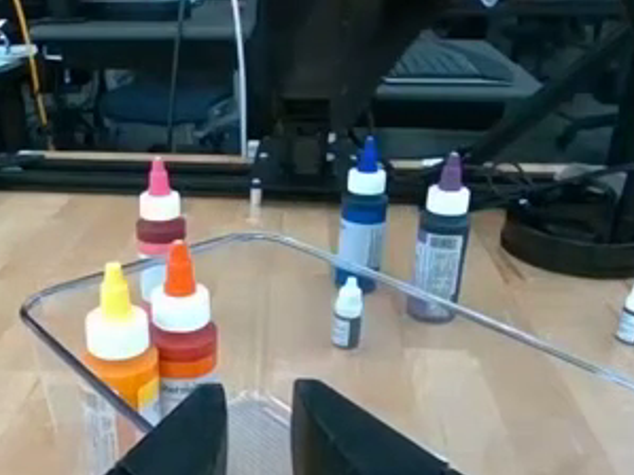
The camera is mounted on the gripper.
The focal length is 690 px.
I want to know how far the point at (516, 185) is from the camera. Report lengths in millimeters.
approx. 774 millimeters
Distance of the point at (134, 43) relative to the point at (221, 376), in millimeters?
approx. 835 millimeters
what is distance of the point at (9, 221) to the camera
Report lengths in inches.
approx. 25.8 inches
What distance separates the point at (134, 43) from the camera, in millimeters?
approx. 1119 millimeters
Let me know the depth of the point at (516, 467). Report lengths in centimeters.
approx. 37.1 centimeters
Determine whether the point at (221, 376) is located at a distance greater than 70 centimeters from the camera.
no
